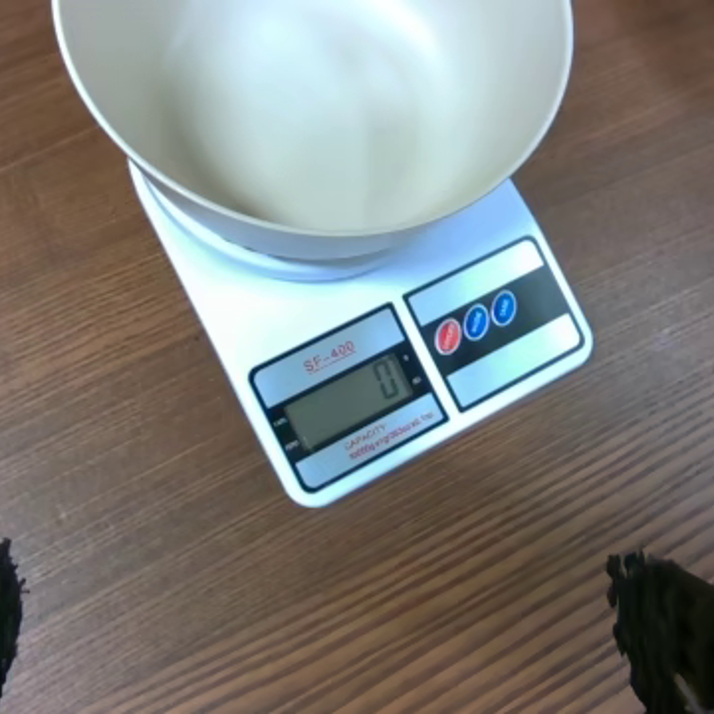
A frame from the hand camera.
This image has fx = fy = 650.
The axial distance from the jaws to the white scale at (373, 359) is 16.9 centimetres.
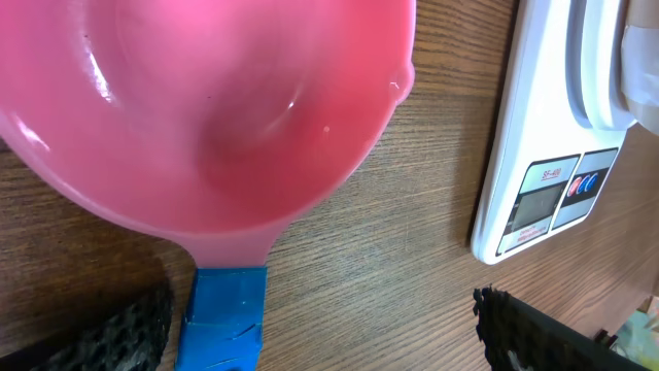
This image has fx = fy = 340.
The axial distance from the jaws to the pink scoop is 1.5 centimetres.
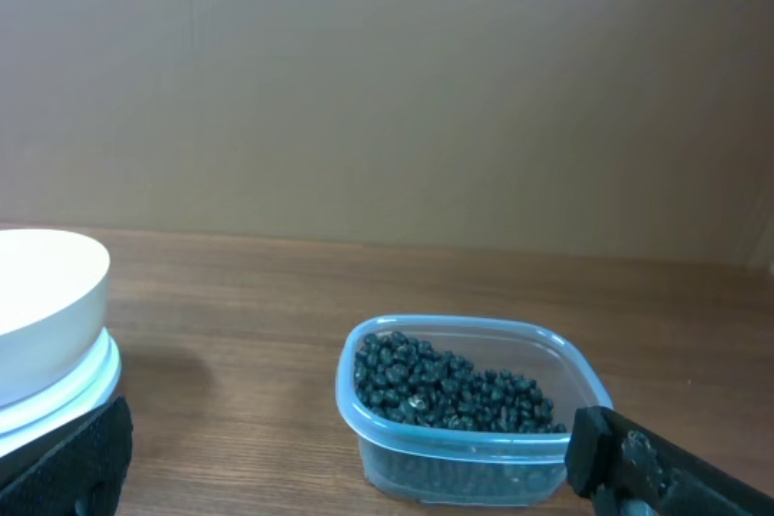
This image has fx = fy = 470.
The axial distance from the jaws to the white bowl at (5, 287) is 25.0 centimetres.
